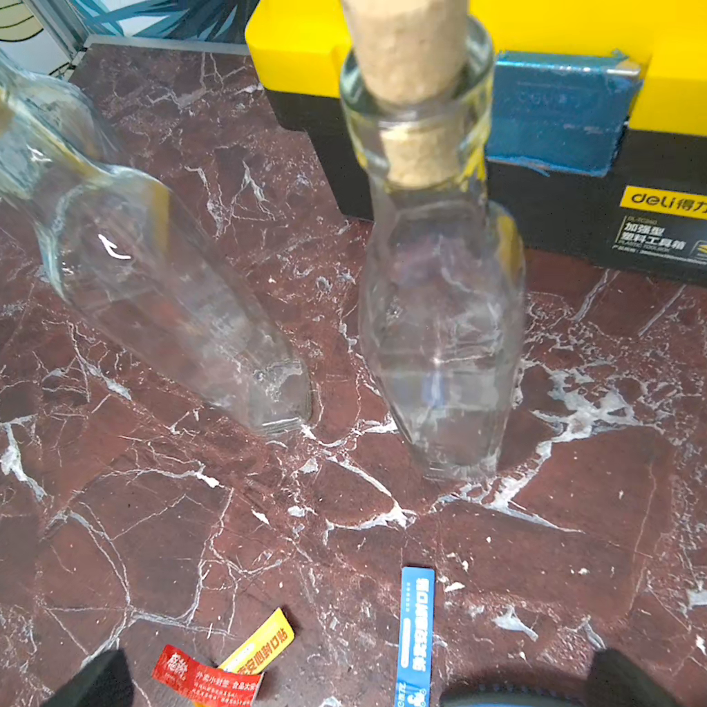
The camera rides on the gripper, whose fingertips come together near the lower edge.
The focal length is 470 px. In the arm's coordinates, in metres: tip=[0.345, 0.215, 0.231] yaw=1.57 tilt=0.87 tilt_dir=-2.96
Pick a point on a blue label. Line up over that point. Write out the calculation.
Blue label: at (419, 580)
Going straight down, the gripper lands at: (429, 634)
Gap right in the image ≈ -0.005 m
Gap up in the image ≈ 0.030 m
Image right, in the arm's axes = (cos(yaw), sin(yaw)) = (cos(1.57), sin(1.57)) = (0.001, 1.000)
Image up, in the arm's axes = (-sin(yaw), cos(yaw)) = (-1.000, 0.001)
Move = gap right × image right + gap up × image up = -0.005 × (0.001, 1.000) + 0.030 × (-1.000, 0.001) = (-0.030, -0.005) m
New position = tip + move = (0.345, 0.215) + (-0.030, -0.005) = (0.315, 0.210) m
Length of the move = √((-0.030)² + (-0.005)²) = 0.030 m
Lined up already (within 0.02 m)? 0.030 ≥ 0.02, so no
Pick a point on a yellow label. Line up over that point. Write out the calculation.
Yellow label: at (654, 200)
Going straight down, the gripper lands at: (429, 634)
Gap right in the image ≈ 0.143 m
Gap up in the image ≈ 0.215 m
Image right, in the arm's axes = (cos(yaw), sin(yaw)) = (cos(1.57), sin(1.57)) = (0.001, 1.000)
Image up, in the arm's axes = (-sin(yaw), cos(yaw)) = (-1.000, 0.001)
Move = gap right × image right + gap up × image up = 0.143 × (0.001, 1.000) + 0.215 × (-1.000, 0.001) = (-0.215, 0.143) m
New position = tip + move = (0.345, 0.215) + (-0.215, 0.143) = (0.130, 0.358) m
Length of the move = √((-0.215)² + 0.143²) = 0.258 m
Lined up already (within 0.02 m)? 0.258 ≥ 0.02, so no
